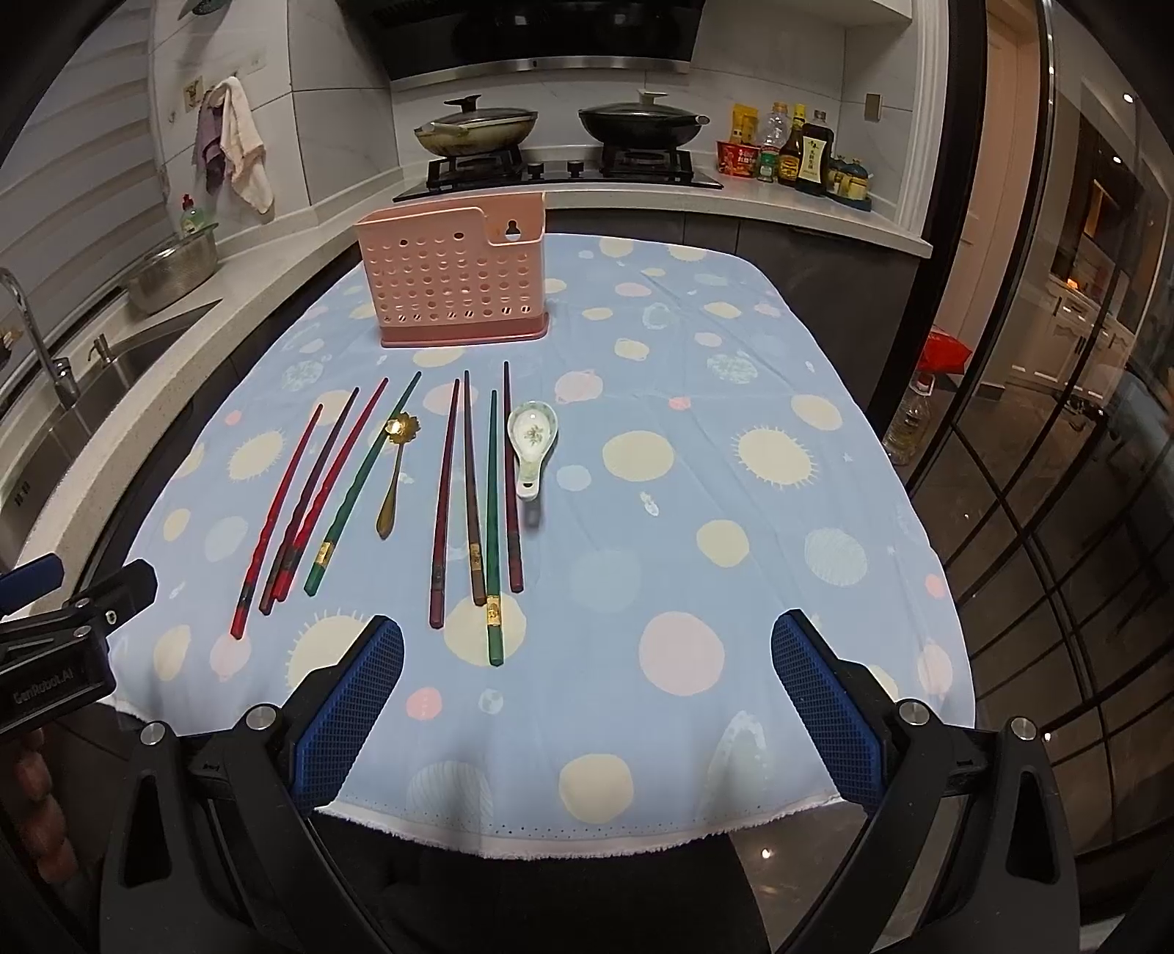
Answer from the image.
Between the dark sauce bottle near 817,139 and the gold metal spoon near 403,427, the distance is one hundred twenty-seven centimetres.
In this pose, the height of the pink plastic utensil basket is fourteen centimetres.
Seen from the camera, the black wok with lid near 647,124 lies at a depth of seventy-nine centimetres.
